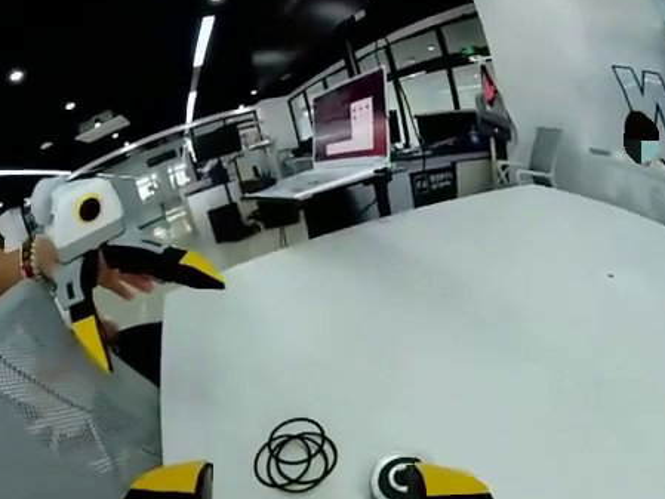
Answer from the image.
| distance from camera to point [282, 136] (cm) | 480 |
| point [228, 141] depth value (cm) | 319 |
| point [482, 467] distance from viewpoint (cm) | 15 |
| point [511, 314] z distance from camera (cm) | 30 |
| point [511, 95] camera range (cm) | 175 |
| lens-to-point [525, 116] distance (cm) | 173 |
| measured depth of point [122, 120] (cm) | 341 |
